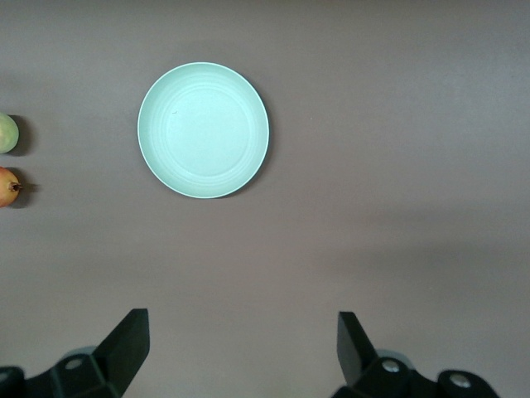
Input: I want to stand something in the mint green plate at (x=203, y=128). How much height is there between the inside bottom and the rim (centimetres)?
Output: 1.6 centimetres
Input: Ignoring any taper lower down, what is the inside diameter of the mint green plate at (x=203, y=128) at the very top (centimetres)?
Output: 20.6 centimetres
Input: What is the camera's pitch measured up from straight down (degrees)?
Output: 10°
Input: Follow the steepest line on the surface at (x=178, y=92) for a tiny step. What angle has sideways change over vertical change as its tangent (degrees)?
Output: 77°
